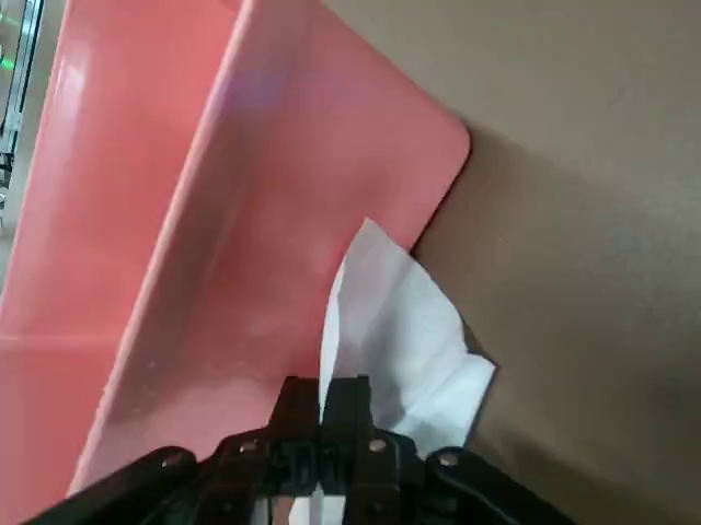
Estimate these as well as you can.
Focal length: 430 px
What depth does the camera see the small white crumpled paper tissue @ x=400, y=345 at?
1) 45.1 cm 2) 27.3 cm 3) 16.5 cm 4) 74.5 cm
3
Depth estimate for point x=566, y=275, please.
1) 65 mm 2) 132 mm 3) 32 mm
2
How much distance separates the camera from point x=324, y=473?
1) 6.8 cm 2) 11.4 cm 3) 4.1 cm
2
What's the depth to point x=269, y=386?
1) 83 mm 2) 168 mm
2
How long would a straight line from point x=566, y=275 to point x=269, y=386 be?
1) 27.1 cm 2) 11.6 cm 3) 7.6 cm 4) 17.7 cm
2
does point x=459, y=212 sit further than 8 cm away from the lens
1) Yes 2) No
1
